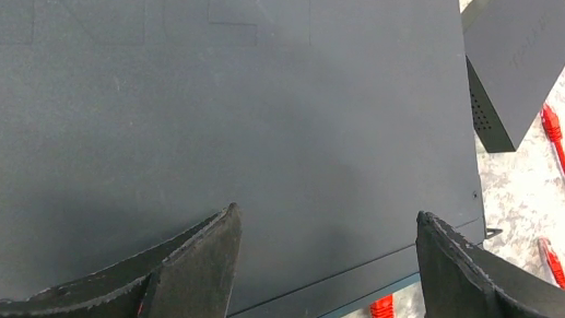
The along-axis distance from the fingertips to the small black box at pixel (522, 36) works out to 210 mm.
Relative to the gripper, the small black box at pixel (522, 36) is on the right.
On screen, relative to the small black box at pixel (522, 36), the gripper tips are lower.
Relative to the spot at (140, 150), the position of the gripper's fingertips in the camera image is lower.
